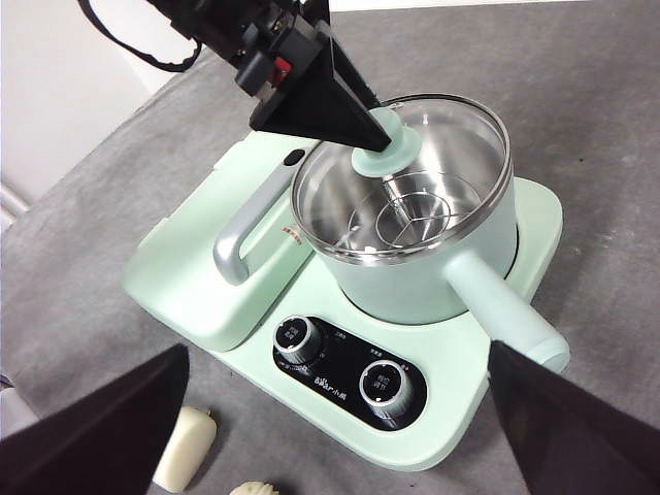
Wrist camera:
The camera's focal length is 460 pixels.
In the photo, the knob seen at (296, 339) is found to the left of the gripper.
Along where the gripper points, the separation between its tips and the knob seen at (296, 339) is 19.9 cm.
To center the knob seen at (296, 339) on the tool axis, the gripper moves 3.2 cm left and 12.2 cm down.
